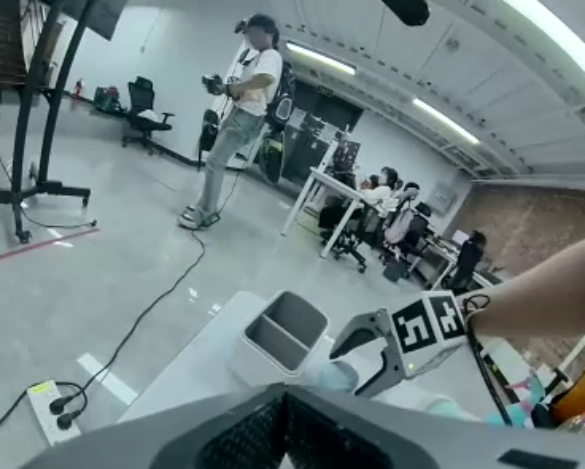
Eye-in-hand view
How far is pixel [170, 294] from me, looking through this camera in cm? 94.8 centimeters from the camera.
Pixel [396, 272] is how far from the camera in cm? I'd say 322.1 centimeters.
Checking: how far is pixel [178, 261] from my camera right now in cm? Roughly 119.9 centimeters.
